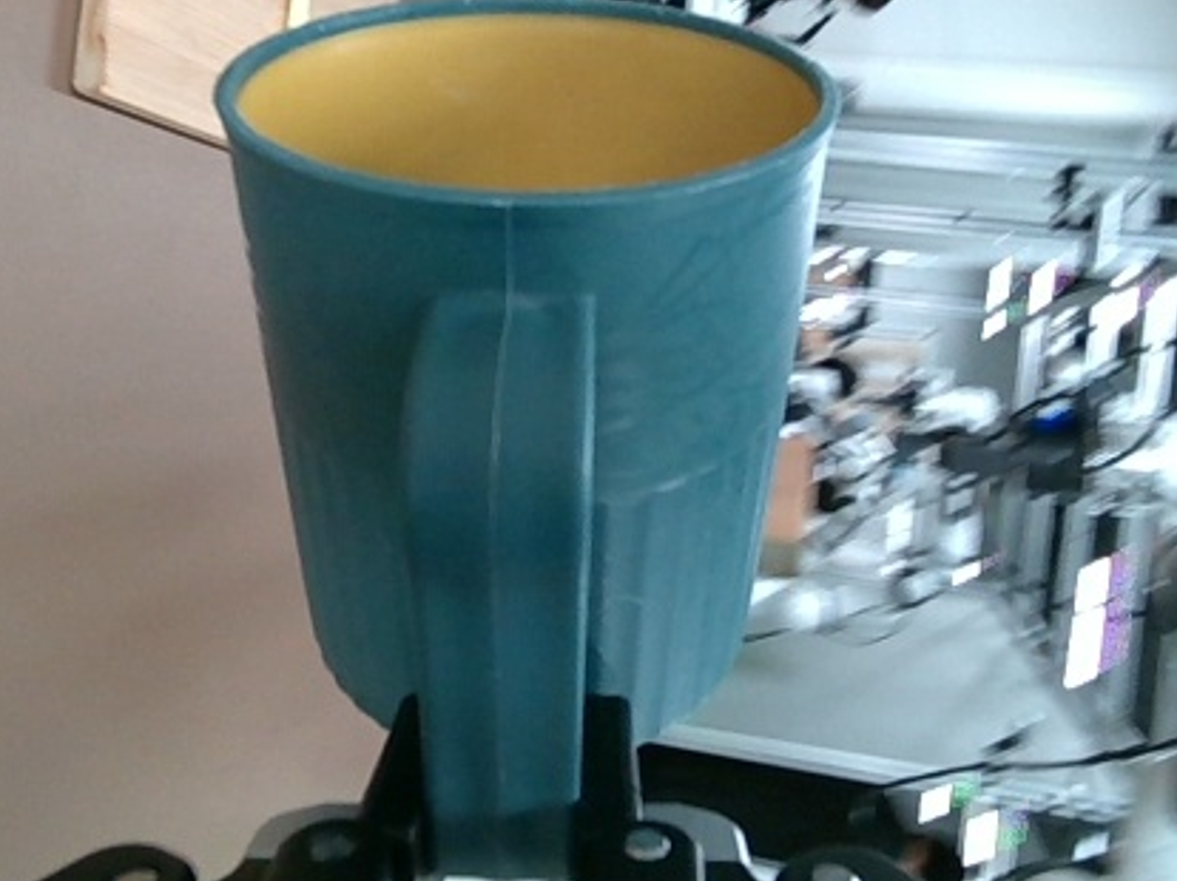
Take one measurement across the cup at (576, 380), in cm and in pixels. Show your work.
Real span ≈ 10.9 cm
Edges: (508, 0), (641, 738)
Span in pixels = √((641 - 508)² + (738 - 0)²) = 750 px
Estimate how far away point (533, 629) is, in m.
0.105
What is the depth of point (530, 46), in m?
0.170
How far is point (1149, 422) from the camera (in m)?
0.821
